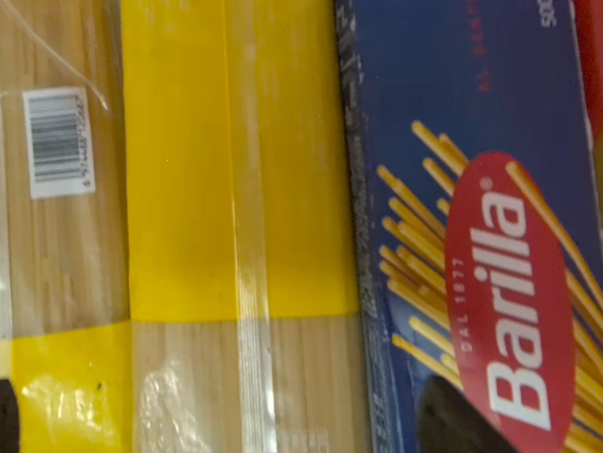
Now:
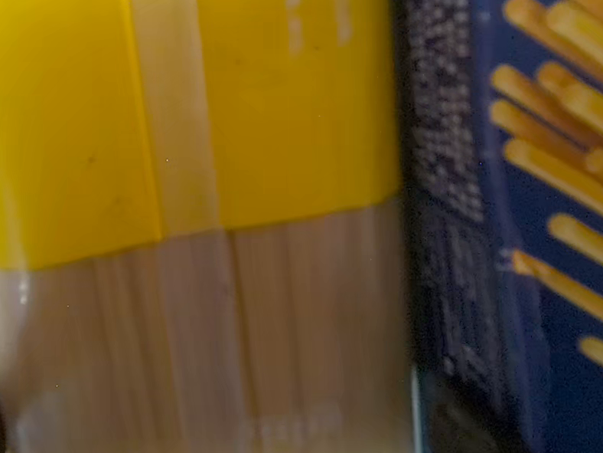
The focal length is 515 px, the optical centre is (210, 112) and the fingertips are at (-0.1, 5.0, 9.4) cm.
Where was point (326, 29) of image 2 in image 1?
[319, 225]
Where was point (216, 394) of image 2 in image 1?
[262, 408]
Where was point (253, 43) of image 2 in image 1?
[287, 229]
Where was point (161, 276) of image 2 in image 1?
[237, 337]
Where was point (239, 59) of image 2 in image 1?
[279, 235]
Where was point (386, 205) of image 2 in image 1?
[350, 316]
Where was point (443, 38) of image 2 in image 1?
[363, 232]
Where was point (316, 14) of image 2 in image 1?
[315, 218]
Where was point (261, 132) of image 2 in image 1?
[288, 270]
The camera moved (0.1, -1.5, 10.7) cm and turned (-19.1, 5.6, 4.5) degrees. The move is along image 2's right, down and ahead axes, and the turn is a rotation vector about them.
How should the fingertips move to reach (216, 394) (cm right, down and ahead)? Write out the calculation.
Match in image 1: (262, 408)
Lens distortion: small, but non-square pixels can throw off triangulation
Estimated depth ≈ 8.9 cm
Right of the camera ≈ 0.1 cm
Down from the camera ≈ 4.6 cm
Offset = (right, down, depth) − fingertips = (0.1, 4.6, 8.9) − (-0.1, 5.0, 9.4) = (0.2, -0.4, -0.5) cm
If I closed now, would that point be between the fingertips? yes
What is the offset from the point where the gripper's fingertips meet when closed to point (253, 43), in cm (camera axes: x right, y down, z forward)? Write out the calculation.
Match in image 1: (287, 229)
Lens distortion: small, but non-square pixels can throw off triangulation
Estimated depth ≈ 7.9 cm
Right of the camera = (x − centre x) × depth ÷ focal length = (253 − 210) × 7.9 ÷ 515 = 0.7 cm
Down from the camera = (y − centre y) × depth ÷ focal length = (43 − 112) × 7.9 ÷ 515 = -1.1 cm
Offset = (right, down, depth) − fingertips = (0.7, -1.1, 7.9) − (-0.1, 5.0, 9.4) = (0.8, -6.1, -1.5) cm
If I closed now, would that point be between the fingertips? no
